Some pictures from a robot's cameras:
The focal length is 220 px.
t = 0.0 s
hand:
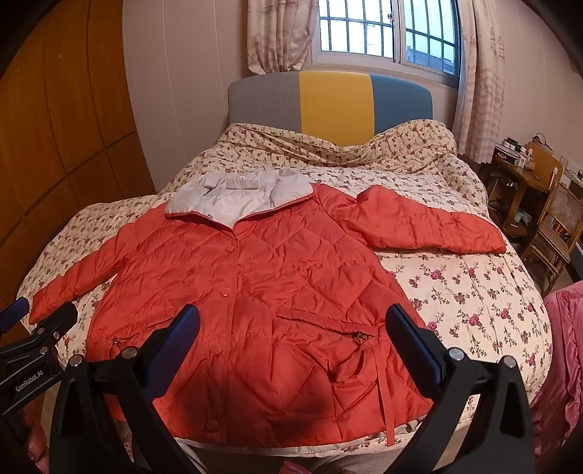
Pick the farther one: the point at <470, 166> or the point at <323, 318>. point at <470, 166>
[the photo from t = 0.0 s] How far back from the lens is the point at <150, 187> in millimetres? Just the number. 1680
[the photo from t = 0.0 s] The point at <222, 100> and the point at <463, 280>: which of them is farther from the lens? point at <222, 100>
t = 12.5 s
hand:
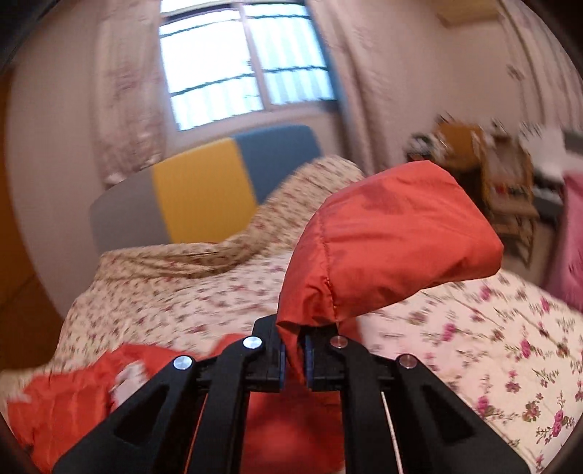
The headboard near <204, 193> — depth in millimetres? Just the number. 844
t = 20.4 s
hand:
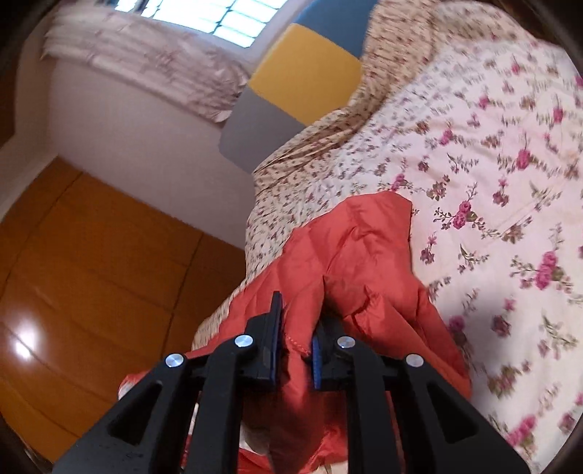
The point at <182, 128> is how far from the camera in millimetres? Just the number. 1201
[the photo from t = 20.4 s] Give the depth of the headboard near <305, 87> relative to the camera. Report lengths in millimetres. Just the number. 762
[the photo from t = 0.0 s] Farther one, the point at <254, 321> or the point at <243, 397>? point at <254, 321>
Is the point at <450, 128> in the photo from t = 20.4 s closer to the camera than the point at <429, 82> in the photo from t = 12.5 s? yes
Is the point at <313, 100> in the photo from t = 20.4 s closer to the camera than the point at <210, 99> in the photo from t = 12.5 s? yes
